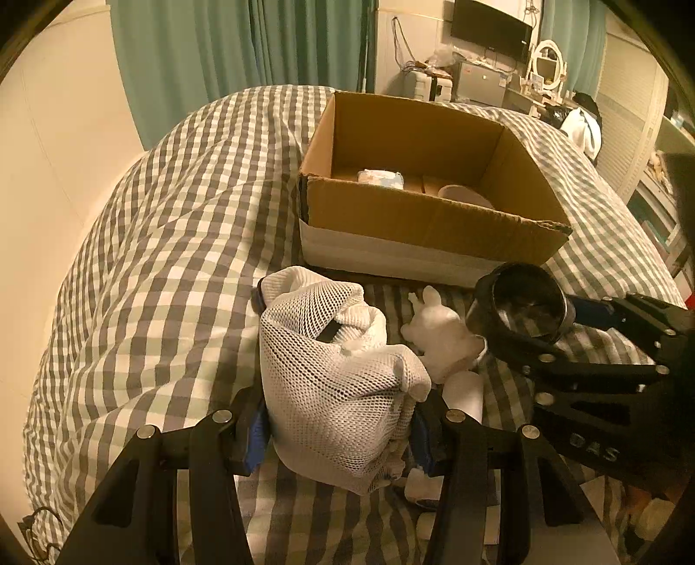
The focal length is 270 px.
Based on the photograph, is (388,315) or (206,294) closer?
(206,294)

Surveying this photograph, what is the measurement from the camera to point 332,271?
0.767ft

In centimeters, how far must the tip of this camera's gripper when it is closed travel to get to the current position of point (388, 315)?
11.8

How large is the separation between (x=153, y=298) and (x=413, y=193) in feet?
0.554

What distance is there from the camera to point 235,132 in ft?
0.916

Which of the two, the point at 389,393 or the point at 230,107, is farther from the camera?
the point at 230,107

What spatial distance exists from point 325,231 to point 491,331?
12.8cm

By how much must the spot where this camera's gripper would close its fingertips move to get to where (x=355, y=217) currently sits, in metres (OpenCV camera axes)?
(0.012, -0.088, 0.041)

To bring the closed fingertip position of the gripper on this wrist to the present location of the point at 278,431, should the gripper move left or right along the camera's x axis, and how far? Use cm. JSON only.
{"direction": "left", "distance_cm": 1.9}

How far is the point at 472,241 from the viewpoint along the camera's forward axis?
6.88 inches

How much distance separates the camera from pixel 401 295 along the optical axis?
0.247 metres

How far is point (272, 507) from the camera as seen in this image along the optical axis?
90 millimetres

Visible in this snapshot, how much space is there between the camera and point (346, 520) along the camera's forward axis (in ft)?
0.321

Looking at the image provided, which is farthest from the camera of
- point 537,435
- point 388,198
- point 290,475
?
point 388,198

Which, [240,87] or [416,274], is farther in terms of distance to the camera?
[240,87]

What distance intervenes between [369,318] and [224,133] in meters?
0.330

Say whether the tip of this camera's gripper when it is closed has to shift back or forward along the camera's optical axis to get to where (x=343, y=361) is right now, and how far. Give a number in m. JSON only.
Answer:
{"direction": "back", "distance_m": 0.055}

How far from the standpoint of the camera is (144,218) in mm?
224

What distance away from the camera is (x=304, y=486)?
0.102 meters

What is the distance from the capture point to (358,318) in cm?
9.0

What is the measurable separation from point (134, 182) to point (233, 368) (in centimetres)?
30.9

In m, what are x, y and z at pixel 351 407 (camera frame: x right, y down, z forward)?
(0.004, 0.031, 0.071)

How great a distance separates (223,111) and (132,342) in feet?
1.171

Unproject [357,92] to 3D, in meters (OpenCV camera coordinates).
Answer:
(0.023, -0.234, 0.239)

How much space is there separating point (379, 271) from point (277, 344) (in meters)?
0.157

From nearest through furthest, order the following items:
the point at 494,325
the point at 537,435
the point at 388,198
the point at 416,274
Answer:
the point at 537,435 < the point at 494,325 < the point at 388,198 < the point at 416,274

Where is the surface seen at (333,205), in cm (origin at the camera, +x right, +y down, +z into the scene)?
(-0.3, -5.9, 16.5)
